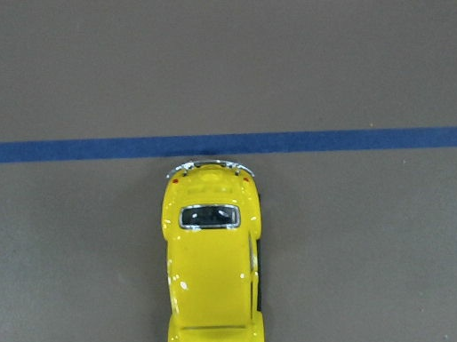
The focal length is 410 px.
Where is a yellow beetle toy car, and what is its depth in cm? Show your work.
Pixel: (210, 206)
Opposite edges: (167, 272), (258, 269)
Size in pixels = sqrt((258 - 167)^2 + (272 - 269)^2) = 91 px
Real size ≈ 4.1 cm
Distance from the camera = focal length * real size / size in pixels = 410 * 4.1 / 91 = 18.5 cm
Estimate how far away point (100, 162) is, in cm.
20.7
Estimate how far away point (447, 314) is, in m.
0.22
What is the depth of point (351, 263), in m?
0.22
